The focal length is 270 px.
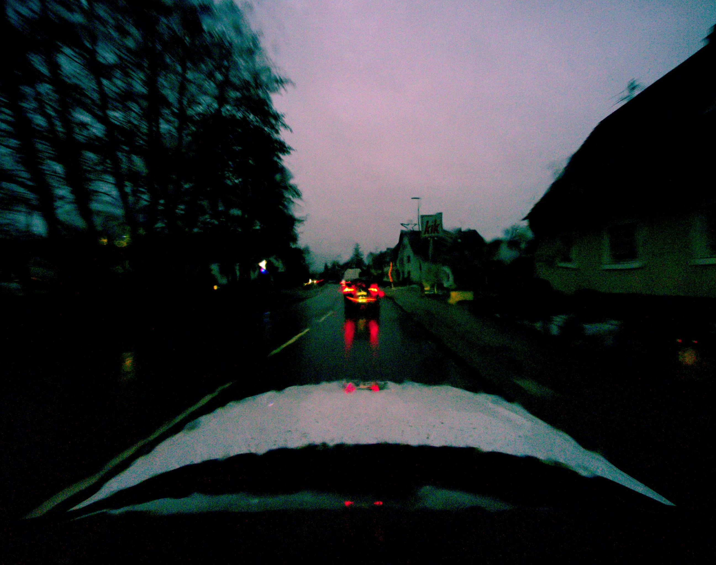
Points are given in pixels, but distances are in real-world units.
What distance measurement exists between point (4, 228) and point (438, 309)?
14.0 m

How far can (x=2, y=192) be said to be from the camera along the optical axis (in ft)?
19.0

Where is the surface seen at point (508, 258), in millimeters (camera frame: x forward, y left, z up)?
(26834, -14608, 2198)

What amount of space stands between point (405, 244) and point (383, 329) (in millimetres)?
46581

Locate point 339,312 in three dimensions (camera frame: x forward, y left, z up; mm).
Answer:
(12627, 1093, -1480)

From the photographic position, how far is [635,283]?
7.92 meters

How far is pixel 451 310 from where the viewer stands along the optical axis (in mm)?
11353

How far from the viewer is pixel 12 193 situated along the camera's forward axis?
19.2 feet

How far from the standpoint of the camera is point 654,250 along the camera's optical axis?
7365 millimetres

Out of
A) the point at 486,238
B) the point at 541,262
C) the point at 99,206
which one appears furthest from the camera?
the point at 486,238

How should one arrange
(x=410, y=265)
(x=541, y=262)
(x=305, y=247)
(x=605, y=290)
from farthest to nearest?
1. (x=410, y=265)
2. (x=305, y=247)
3. (x=541, y=262)
4. (x=605, y=290)

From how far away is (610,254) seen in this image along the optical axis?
881 centimetres

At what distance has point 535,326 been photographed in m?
7.18

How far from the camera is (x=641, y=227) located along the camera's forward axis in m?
7.71

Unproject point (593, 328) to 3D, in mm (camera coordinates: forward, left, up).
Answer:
(5704, -4900, -1008)

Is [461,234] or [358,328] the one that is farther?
[461,234]

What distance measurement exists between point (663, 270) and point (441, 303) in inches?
338

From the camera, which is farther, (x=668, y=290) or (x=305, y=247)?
(x=305, y=247)

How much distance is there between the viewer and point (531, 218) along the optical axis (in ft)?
40.7

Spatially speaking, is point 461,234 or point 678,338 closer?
point 678,338

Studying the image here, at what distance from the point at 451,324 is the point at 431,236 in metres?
14.7

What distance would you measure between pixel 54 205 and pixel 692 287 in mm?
19129

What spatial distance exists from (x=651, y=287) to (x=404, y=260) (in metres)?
47.2
